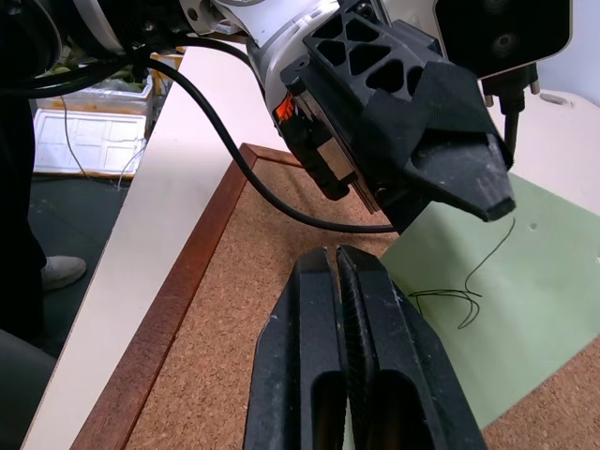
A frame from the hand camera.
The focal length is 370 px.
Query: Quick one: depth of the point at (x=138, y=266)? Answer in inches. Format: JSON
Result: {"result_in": 8.6}
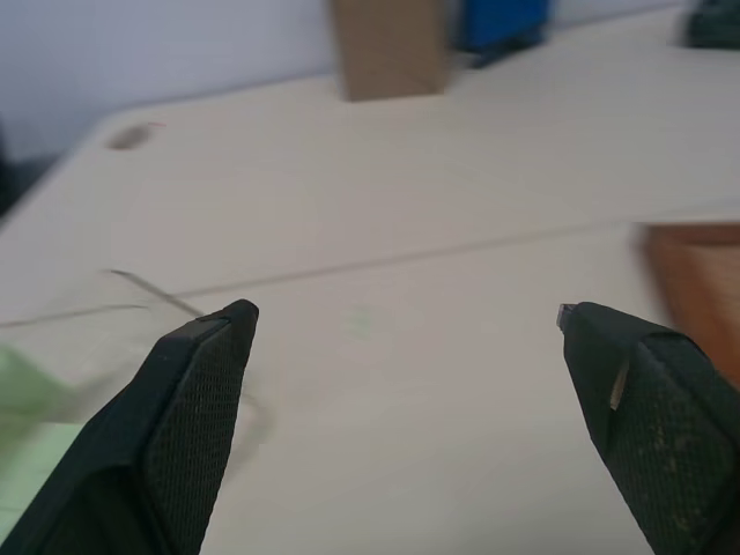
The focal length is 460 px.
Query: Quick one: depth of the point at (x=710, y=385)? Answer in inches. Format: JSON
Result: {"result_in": 2.4}
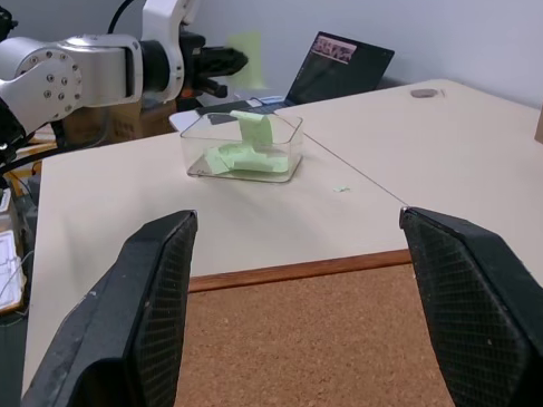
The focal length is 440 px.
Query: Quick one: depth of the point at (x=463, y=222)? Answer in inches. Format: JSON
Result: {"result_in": 3.4}
